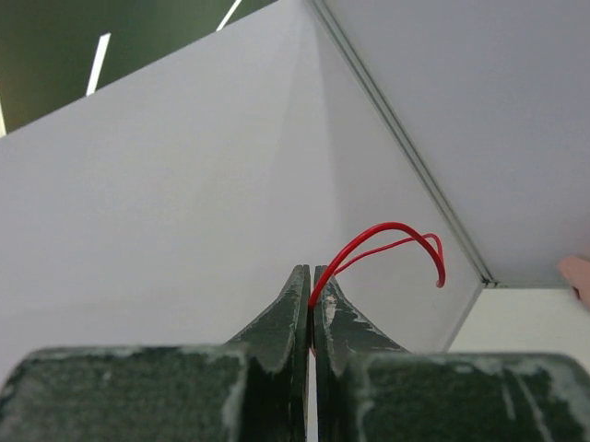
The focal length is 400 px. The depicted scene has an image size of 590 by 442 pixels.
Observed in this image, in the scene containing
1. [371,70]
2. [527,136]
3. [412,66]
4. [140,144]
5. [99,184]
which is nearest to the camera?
[99,184]

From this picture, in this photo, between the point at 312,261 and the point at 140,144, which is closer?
the point at 140,144

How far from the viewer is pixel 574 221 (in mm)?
884

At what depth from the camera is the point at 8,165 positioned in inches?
24.58

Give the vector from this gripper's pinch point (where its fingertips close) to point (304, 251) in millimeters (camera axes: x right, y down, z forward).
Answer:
(15, 48, 714)

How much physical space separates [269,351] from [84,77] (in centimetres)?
362.8

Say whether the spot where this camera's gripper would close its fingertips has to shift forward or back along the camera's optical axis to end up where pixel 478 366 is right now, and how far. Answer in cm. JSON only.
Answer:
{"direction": "back", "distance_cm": 11.7}

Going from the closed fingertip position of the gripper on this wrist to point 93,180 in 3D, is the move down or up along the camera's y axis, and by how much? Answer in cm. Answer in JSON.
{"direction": "up", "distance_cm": 8.5}

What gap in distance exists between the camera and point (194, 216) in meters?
0.754

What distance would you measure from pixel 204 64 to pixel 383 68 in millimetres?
440

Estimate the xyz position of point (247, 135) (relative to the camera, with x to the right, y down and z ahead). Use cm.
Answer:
(-9.8, -17.7, 83.8)

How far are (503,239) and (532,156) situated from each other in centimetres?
27.6

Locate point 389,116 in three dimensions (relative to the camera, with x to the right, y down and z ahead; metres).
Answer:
(0.250, -0.276, 1.040)

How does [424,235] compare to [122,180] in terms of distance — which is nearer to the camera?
[122,180]

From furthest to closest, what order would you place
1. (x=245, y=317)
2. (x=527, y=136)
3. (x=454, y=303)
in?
1. (x=454, y=303)
2. (x=527, y=136)
3. (x=245, y=317)

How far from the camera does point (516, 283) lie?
3.619ft

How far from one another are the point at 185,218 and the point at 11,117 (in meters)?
2.889

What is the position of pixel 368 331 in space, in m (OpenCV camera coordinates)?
(0.016, 0.024, 0.085)

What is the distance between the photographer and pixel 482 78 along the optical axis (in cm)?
83.2

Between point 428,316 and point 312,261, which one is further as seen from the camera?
point 428,316

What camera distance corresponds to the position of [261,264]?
2.649 feet

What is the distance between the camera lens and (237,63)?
0.854 meters

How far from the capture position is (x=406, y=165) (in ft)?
3.507

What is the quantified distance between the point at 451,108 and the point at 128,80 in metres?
0.695

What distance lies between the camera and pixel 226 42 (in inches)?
33.40

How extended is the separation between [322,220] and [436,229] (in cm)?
38.6

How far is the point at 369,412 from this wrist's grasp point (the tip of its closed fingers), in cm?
11.9
